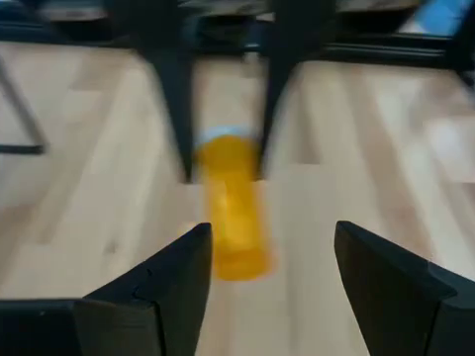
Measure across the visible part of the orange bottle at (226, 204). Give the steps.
Actual size ≈ 1.8 cm
Opposite edges: (208, 207), (257, 200)
Size in pixels = √((257 − 208)² + (207 − 200)²) = 49 px
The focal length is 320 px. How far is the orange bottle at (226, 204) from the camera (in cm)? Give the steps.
Distance = focal length × actual size / size in pixels = 320 × 1.8 / 49 = 11.8 cm
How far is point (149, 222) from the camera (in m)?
0.282
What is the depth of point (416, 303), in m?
0.063
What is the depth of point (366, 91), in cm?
43.5
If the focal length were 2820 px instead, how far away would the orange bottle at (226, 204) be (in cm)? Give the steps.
Distance = focal length × actual size / size in pixels = 2820 × 1.8 / 49 = 103.6 cm
